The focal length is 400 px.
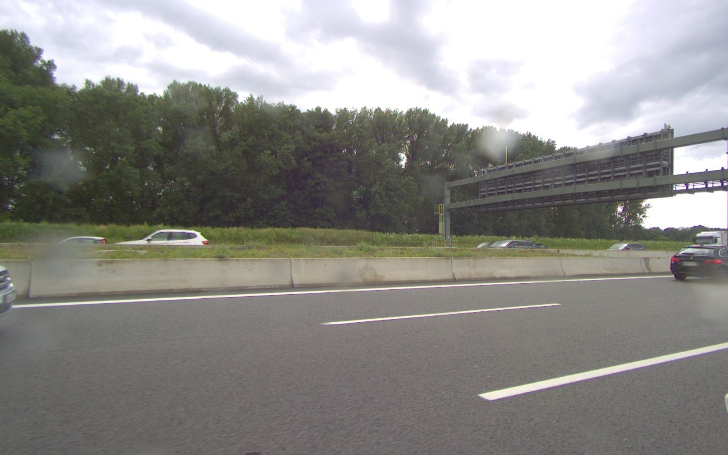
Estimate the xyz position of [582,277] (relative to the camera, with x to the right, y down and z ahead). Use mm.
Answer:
(8330, 1826, 15365)

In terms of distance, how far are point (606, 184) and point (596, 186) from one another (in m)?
1.05

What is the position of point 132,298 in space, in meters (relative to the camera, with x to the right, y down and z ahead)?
(-4.97, 1.46, 8.45)

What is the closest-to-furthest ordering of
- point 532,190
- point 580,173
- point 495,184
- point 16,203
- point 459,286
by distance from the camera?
point 459,286 < point 580,173 < point 532,190 < point 495,184 < point 16,203

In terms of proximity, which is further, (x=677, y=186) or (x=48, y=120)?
(x=48, y=120)

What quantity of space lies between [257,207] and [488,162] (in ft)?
132

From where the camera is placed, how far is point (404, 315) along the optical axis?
7376 millimetres

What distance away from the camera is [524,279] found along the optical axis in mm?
13969

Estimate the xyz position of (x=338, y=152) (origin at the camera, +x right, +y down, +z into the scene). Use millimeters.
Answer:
(-5097, -14144, 78595)

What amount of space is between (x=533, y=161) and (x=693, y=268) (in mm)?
31557

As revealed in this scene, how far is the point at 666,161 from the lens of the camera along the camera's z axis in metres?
35.1

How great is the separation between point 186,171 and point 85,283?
6301cm

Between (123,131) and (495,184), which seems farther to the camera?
(123,131)

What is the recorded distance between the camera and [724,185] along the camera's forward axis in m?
29.7

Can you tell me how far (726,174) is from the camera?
2973 cm

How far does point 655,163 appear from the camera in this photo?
35.6 metres

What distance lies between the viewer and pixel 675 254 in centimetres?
1503

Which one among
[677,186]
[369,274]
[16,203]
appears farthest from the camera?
[16,203]

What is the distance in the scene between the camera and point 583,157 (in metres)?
39.2

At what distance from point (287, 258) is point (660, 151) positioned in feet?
123

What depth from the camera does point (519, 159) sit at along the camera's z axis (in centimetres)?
4724

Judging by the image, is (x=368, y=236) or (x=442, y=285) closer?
(x=442, y=285)

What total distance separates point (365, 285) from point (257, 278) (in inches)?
119
